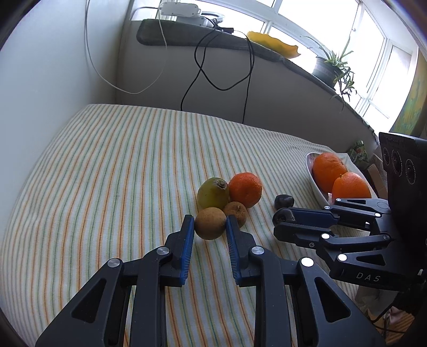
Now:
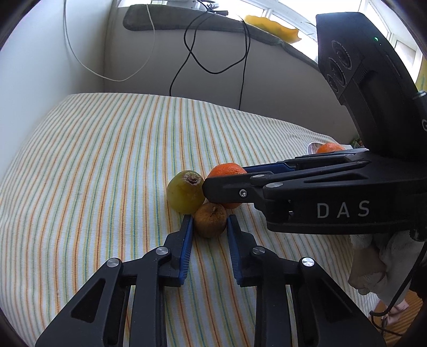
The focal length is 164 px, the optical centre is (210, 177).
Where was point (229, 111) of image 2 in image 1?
[238, 126]
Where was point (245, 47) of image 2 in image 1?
[249, 65]
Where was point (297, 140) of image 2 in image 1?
[297, 151]
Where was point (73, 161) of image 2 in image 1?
[107, 167]
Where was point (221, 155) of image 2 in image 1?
[236, 165]
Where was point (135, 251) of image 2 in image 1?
hidden
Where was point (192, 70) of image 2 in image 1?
[202, 86]
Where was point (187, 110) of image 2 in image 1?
[203, 126]
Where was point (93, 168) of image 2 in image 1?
[128, 174]
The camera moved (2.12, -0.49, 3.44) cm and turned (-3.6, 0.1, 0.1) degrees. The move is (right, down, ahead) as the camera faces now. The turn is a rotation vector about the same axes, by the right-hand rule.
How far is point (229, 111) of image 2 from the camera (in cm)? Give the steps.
Same point in image 1: (238, 126)
Lens distortion: small
Corrected for the turn = (238, 126) rotated by (3.6, -0.1, -0.1) degrees = (238, 114)
Parallax in x = 238 - 229 = 9 px, too small to triangulate
Depth by eye ≈ 26.5 cm
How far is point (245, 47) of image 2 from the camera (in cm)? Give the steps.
Same point in image 1: (249, 65)
Lens distortion: too large to triangulate
Depth by eye ≈ 32.7 cm
